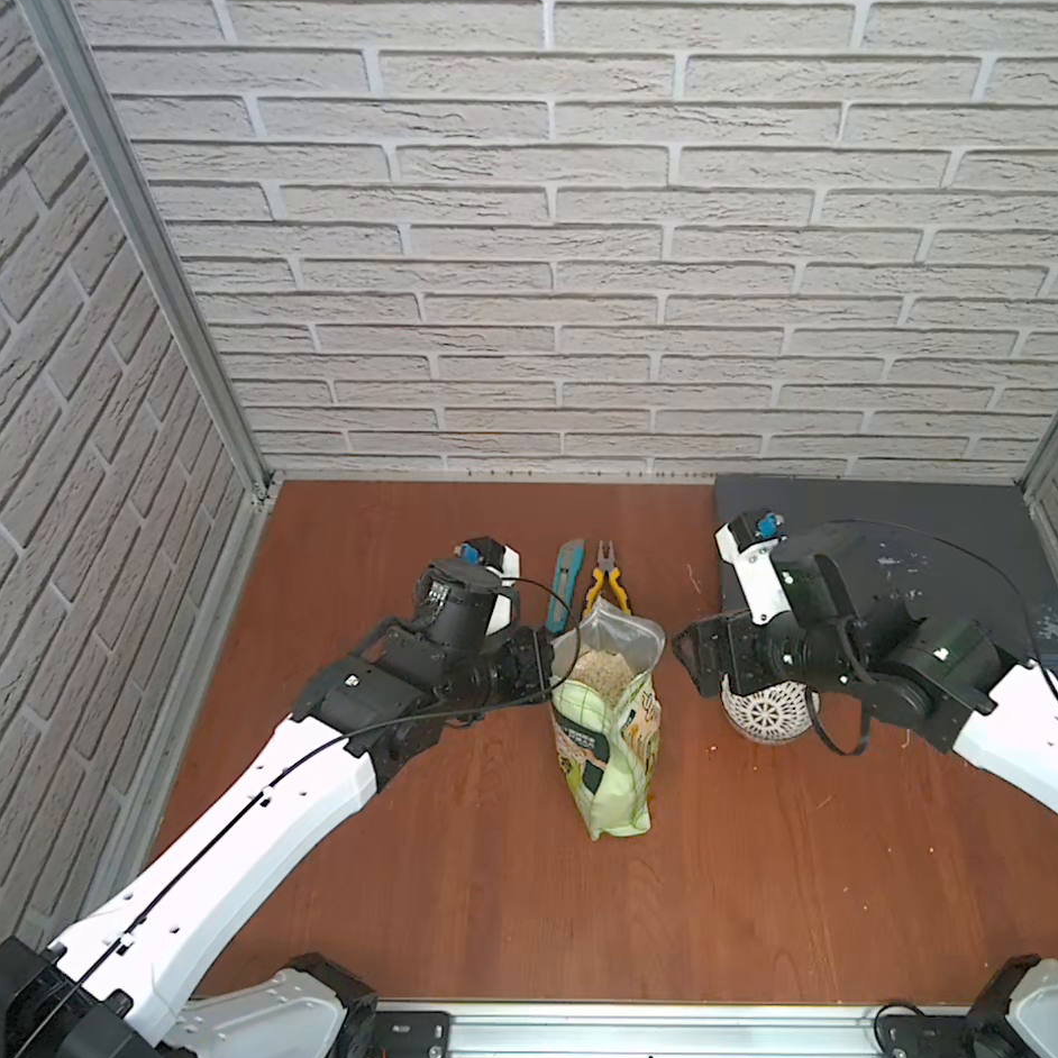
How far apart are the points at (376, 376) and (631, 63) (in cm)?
52.2
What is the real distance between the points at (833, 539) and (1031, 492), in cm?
84.8
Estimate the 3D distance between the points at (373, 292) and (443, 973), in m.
0.79
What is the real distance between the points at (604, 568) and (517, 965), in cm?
50.2
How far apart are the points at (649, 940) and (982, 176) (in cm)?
90.7
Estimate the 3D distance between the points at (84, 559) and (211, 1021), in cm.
54.2
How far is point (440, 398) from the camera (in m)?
1.16
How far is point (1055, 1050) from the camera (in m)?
0.62
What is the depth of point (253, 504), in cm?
126.4
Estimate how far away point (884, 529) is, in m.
1.12
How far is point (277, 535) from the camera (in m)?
1.17
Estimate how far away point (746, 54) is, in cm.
82.3
